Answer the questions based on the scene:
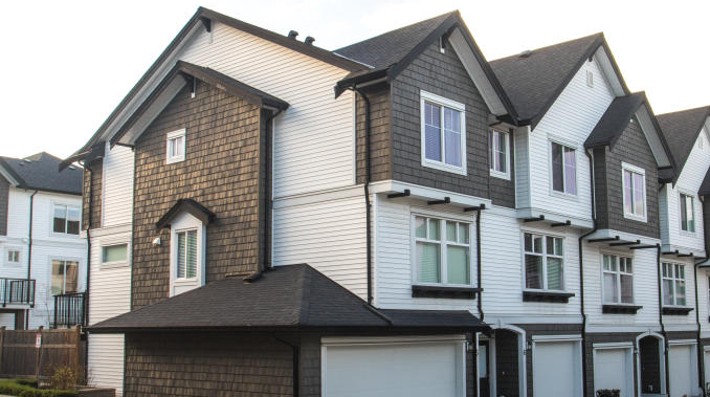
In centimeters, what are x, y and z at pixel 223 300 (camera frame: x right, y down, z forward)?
(-311, 241, 2063)

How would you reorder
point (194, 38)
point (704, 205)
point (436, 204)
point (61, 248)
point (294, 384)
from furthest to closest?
point (61, 248) → point (704, 205) → point (194, 38) → point (436, 204) → point (294, 384)

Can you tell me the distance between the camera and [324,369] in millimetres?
18550

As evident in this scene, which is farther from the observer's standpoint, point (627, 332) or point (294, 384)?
point (627, 332)

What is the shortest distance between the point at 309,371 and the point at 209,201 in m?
6.81

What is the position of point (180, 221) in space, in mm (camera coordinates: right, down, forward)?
(-4802, 632, 24014)

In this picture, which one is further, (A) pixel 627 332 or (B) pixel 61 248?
(B) pixel 61 248

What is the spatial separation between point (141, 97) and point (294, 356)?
11476 millimetres

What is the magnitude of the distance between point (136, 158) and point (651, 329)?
18.6 meters

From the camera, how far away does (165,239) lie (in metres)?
24.7

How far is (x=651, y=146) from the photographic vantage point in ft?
100

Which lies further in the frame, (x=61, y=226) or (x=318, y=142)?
(x=61, y=226)

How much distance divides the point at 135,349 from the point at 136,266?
123 inches

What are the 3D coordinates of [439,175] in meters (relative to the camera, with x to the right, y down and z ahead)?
(2.09, -0.57, 21.21)

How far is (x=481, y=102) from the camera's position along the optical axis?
2318 cm

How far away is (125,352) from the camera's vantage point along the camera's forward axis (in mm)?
23697

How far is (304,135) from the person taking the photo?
21.9 m

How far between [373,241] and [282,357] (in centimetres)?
334

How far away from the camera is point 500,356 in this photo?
79.4 feet

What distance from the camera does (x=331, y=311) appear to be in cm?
1846

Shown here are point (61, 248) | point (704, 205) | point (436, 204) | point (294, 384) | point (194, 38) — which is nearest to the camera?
point (294, 384)

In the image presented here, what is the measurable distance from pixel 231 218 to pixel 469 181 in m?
6.27

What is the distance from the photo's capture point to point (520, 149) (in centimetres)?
2480
